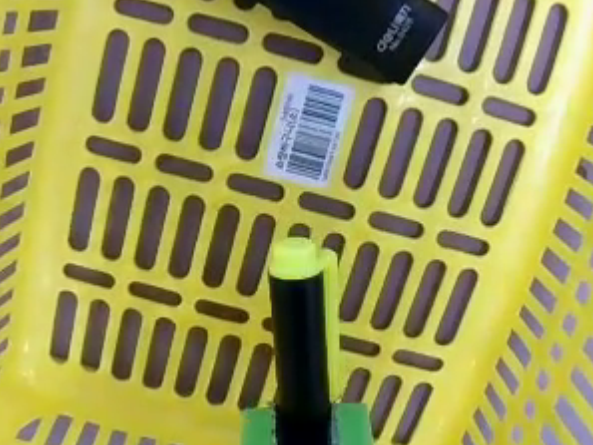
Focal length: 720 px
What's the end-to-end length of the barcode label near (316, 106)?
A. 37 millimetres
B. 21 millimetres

A

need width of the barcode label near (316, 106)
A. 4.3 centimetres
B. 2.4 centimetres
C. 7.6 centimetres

B

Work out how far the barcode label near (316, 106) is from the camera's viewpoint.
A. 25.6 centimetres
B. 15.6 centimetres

A

